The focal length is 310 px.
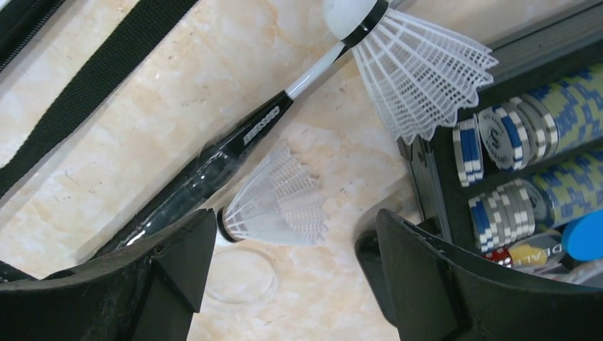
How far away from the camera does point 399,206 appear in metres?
0.240

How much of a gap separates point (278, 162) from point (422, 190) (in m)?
0.097

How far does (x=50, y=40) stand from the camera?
0.517ft

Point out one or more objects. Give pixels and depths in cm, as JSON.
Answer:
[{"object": "shuttlecock", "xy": [276, 206], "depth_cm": 22.4}, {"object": "racket handle", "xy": [242, 135], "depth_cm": 17.4}]

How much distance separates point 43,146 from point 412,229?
0.211m

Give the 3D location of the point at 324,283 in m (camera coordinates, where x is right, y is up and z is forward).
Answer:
(0.020, -0.098, 0.271)

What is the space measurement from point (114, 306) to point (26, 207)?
7.62 inches

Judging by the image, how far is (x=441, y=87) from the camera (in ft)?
0.452

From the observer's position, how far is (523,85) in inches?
5.86

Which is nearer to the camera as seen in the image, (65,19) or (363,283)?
(65,19)

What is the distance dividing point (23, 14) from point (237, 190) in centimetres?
14.2

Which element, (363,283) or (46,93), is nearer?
(46,93)

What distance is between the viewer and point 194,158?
0.602 ft

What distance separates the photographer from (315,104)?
0.193 meters

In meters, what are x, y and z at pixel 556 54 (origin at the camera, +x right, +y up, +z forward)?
(0.120, 0.056, 0.143)

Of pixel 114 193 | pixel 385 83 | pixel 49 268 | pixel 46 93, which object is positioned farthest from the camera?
pixel 49 268

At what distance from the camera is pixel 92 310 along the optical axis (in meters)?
0.061

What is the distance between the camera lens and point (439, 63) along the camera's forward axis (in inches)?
5.35
